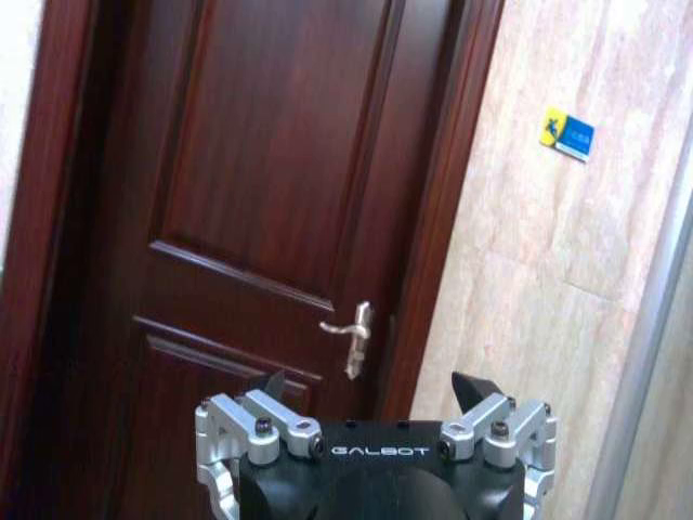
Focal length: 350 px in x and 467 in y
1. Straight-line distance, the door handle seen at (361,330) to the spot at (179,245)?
427 mm
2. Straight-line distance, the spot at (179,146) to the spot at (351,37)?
422 mm
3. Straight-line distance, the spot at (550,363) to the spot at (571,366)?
52 mm
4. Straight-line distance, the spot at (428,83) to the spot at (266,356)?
601 mm
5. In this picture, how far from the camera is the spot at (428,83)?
817 mm
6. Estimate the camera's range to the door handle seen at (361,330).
804 mm
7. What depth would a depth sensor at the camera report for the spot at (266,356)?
801 mm
